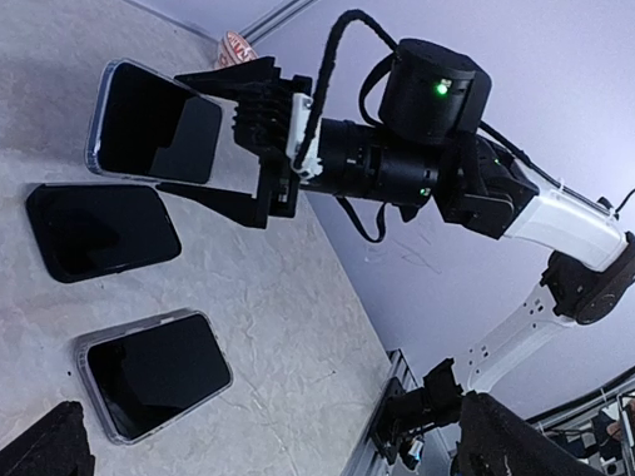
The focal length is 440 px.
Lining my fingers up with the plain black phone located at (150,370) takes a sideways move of 9 centimetres left.
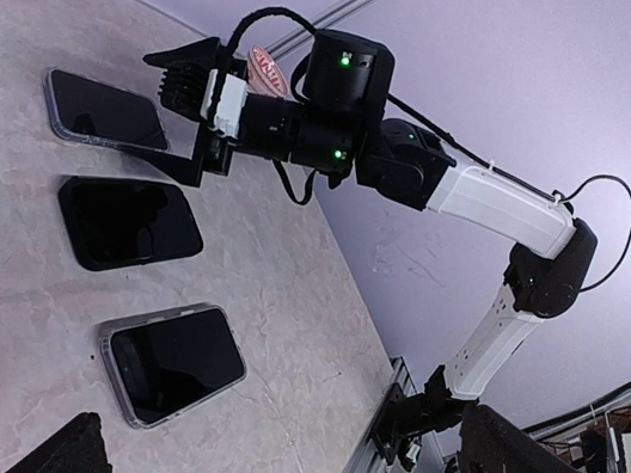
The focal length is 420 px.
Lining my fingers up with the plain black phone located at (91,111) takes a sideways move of 17 centimetres left.
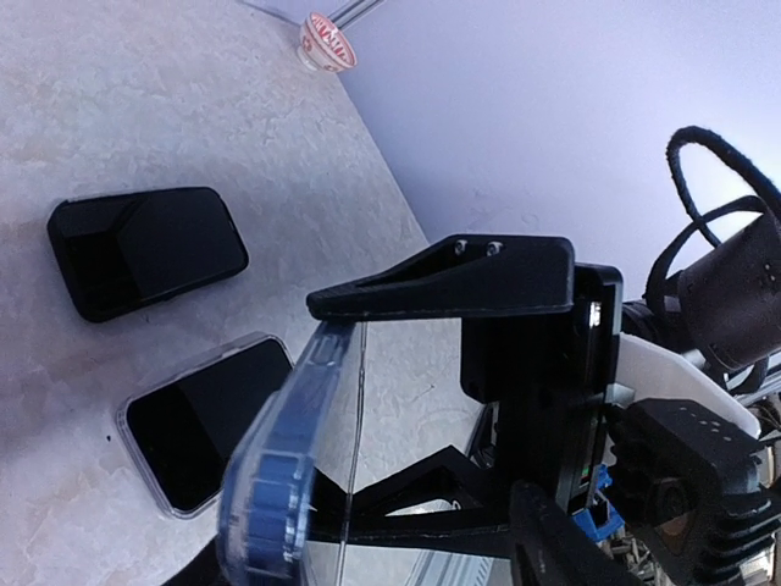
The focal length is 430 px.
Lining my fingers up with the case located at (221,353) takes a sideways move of 12 centimetres left.
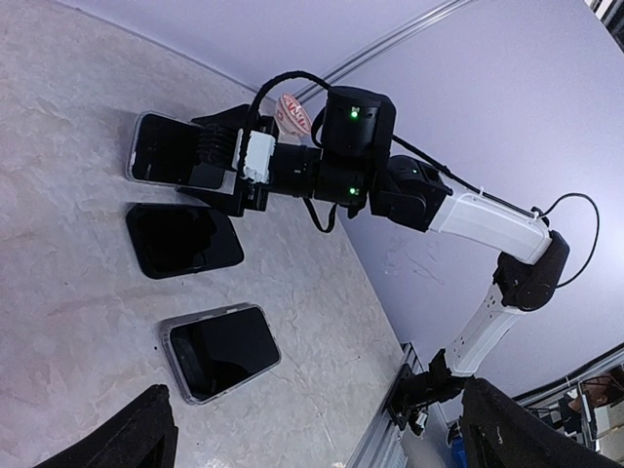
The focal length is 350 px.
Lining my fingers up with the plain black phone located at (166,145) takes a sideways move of 15 centimetres left.
